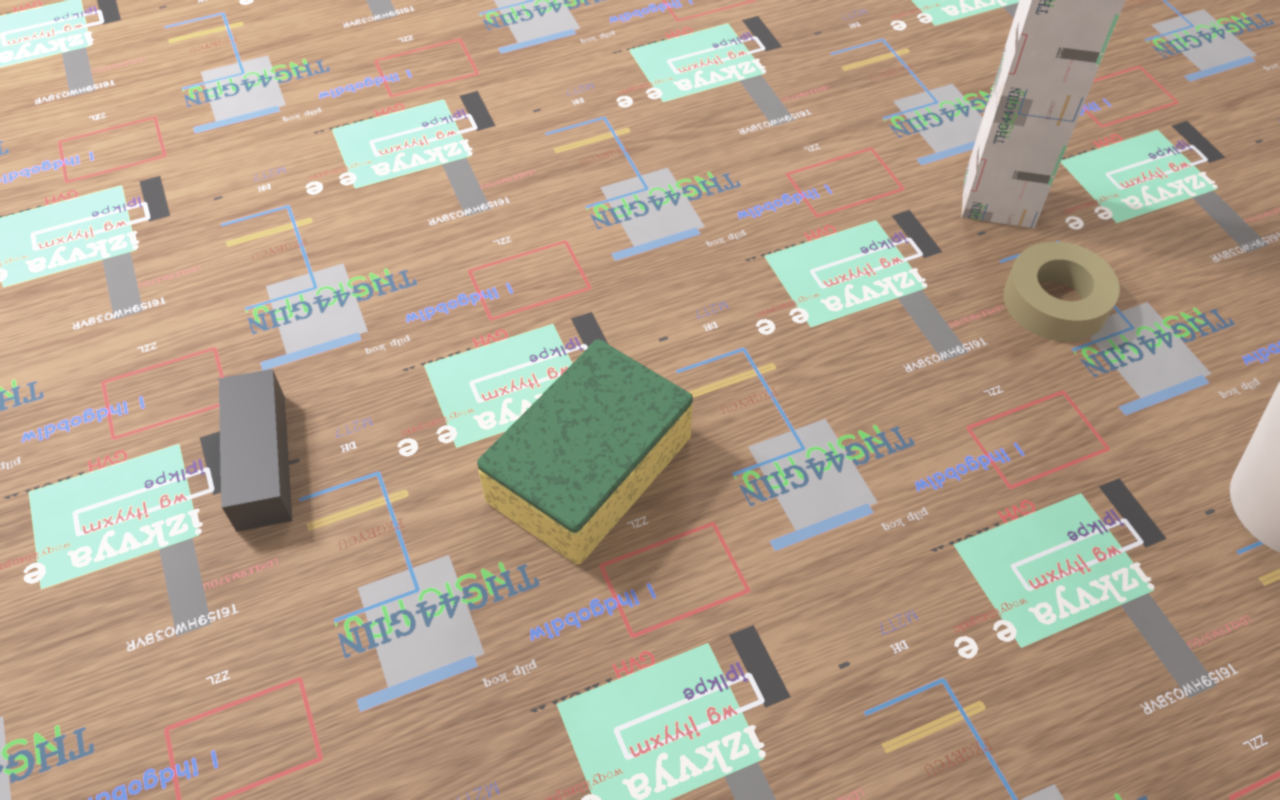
point-to-point distance the block at (x=254, y=451)–the sponge at (x=586, y=450): 17.0 cm
viewer distance to the block at (x=254, y=451): 57.4 cm
additional distance point (x=484, y=155) beyond the sponge at (x=586, y=450): 17.9 cm
point (x=634, y=454) range from camera: 55.7 cm
lens-to-point (x=119, y=56) distance: 79.6 cm
greater camera distance (point (x=1056, y=125), point (x=555, y=506)): point (x=1056, y=125)
point (x=1273, y=540) depth (from camera): 56.4 cm
